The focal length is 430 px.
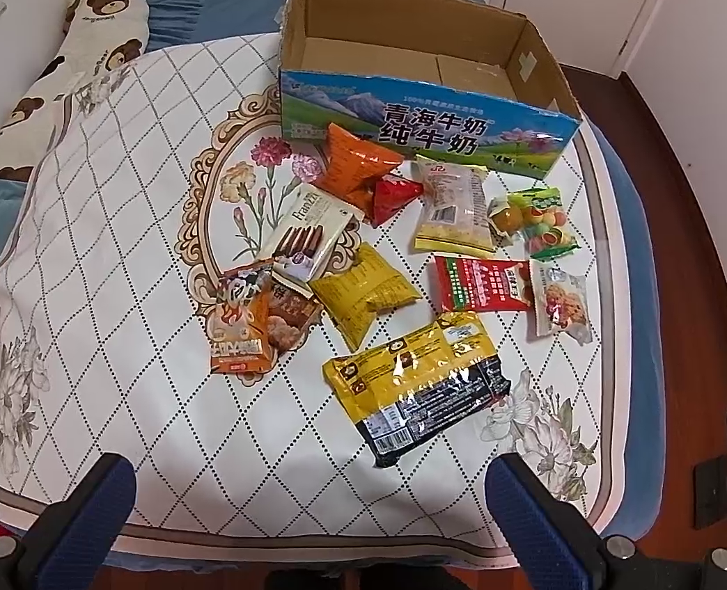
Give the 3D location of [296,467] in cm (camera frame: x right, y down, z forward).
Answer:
(-9.6, 25.5, 59.3)

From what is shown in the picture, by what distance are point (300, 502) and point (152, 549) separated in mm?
263

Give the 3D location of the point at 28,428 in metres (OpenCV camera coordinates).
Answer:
(-0.572, 0.223, 0.546)

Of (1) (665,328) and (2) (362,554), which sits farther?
(1) (665,328)

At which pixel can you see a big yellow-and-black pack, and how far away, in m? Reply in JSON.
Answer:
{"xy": [413, 387], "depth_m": 0.611}

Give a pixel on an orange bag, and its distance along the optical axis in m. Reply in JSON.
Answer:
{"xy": [354, 165], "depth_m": 0.676}

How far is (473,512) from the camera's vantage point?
0.606 meters

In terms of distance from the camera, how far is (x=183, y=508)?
1.830ft

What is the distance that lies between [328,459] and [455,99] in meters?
0.586

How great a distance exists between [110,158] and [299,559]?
840 mm

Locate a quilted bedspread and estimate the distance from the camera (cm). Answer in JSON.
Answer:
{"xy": [111, 290], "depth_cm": 64.3}

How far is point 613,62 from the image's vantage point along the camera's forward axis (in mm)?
1841

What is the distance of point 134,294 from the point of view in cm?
64.7

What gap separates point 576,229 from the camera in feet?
2.484

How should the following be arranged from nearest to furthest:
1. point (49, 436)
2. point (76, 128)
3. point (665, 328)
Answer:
point (49, 436)
point (76, 128)
point (665, 328)

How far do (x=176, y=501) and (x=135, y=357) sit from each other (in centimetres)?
24.0

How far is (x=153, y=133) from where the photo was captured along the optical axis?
0.760m

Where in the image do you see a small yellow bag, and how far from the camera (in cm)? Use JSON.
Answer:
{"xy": [365, 293], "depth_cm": 65.2}

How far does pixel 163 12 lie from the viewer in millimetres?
1026

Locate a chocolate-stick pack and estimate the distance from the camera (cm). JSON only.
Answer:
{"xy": [309, 234], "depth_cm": 68.7}

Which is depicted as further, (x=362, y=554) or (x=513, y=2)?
(x=513, y=2)

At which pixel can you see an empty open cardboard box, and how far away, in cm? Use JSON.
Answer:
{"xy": [417, 123], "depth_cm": 67.6}

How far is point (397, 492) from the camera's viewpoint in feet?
1.984
